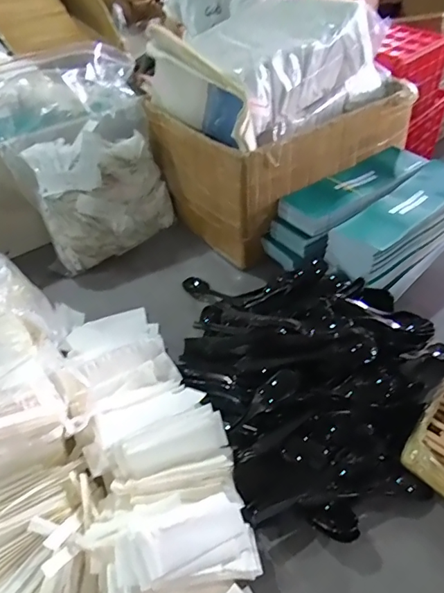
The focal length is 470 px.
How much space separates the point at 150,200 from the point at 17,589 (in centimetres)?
62.2

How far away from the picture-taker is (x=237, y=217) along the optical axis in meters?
0.749

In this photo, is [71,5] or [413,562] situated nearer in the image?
[413,562]

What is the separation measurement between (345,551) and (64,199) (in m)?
0.654

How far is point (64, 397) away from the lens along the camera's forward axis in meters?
0.529

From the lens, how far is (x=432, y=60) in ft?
5.697

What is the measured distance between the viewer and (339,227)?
0.722m

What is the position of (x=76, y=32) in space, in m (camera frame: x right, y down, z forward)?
(-0.507, -0.919, 1.665)

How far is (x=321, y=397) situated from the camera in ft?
1.778

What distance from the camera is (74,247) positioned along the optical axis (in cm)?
80.5

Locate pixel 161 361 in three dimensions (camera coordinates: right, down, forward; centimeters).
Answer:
(-7.8, 8.3, 60.9)

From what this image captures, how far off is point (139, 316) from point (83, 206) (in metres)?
0.212

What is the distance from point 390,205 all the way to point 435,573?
49.5 centimetres

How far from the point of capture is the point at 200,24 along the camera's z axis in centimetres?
133.5

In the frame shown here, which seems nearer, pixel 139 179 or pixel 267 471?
pixel 267 471

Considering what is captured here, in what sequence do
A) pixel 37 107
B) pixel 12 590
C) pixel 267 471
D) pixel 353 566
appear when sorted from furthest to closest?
pixel 37 107 > pixel 267 471 > pixel 353 566 > pixel 12 590

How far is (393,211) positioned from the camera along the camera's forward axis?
2.337ft

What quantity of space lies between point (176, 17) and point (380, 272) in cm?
123.7

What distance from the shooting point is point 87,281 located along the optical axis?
0.846 m

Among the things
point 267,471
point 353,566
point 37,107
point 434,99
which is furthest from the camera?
point 434,99

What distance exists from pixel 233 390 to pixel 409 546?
245mm

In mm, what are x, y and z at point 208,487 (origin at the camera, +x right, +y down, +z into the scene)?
(-14, 194, 481)

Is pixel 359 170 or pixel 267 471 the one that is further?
pixel 359 170
